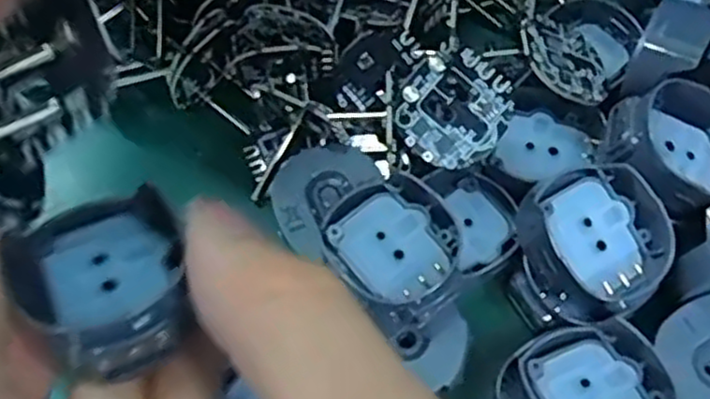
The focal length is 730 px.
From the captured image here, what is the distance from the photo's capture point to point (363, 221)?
147mm

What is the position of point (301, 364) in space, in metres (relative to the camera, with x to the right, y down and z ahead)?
(-0.006, 0.018, 0.081)

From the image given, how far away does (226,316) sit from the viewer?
0.090 m

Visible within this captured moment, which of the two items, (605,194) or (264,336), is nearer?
(264,336)

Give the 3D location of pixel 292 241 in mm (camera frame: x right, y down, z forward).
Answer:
(-13, 9, 153)

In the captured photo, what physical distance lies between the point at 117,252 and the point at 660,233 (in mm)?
105

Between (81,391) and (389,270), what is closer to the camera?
(81,391)

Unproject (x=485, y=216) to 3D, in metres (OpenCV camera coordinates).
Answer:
(0.029, 0.004, 0.162)

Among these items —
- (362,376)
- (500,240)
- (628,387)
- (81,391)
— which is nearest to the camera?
(362,376)

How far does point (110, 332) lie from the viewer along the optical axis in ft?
0.330

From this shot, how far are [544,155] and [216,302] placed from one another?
0.100 metres

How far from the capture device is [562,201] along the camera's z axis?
0.146 m

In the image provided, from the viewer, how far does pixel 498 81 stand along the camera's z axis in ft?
0.497

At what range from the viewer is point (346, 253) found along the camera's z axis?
144 millimetres

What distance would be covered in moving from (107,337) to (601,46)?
138 mm

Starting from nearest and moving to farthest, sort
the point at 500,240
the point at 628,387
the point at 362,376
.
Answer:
the point at 362,376
the point at 628,387
the point at 500,240

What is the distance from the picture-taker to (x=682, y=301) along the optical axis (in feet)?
0.477

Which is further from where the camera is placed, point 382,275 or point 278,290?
point 382,275

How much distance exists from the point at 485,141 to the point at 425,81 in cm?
1.8

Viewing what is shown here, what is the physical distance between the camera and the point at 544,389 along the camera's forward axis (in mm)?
136

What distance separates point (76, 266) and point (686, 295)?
4.48 inches

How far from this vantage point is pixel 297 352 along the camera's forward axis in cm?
8.3
